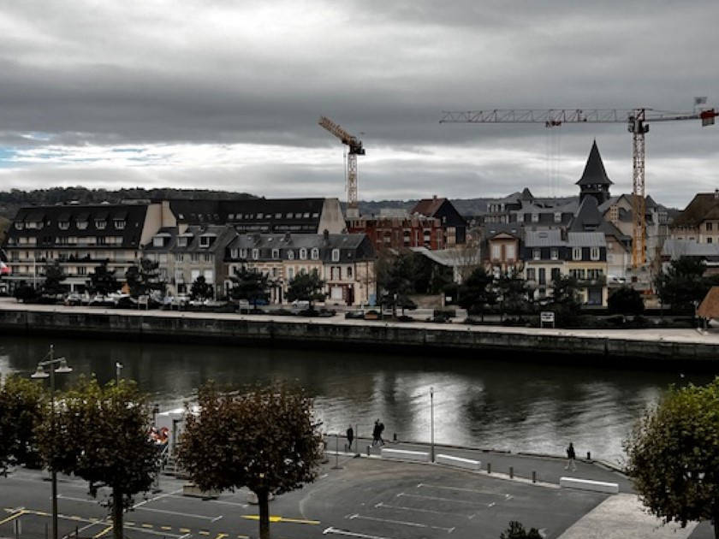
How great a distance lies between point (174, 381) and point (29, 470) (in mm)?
26225

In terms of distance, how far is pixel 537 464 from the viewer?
108ft

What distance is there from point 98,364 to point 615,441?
39861 mm

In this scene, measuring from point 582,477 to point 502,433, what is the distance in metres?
11.4

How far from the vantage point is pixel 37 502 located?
29.1 meters

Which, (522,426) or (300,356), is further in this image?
(300,356)

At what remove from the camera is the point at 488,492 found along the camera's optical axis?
95.5 feet

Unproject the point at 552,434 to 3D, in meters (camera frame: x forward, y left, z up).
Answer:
(41.91, -8.60, -7.34)

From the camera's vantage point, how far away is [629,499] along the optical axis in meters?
28.2

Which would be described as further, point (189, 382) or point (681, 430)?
point (189, 382)

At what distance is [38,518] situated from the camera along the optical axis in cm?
2748

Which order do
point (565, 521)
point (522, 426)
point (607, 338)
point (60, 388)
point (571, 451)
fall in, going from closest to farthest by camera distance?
point (565, 521)
point (571, 451)
point (522, 426)
point (60, 388)
point (607, 338)

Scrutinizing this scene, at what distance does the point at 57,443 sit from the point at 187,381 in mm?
34633

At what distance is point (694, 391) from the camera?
22.6m

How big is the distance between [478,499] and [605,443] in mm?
13368

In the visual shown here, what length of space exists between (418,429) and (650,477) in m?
22.6

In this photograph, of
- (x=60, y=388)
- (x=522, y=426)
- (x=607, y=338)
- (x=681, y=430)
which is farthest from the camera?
(x=607, y=338)

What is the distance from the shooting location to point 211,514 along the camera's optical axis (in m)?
27.5

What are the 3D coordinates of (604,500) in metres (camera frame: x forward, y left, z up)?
(28.16, -7.33, -6.89)

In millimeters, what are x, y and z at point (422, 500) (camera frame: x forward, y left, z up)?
(28415, -1896, -6951)

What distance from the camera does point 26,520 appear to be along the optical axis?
89.4 ft

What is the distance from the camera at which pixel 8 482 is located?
3125cm
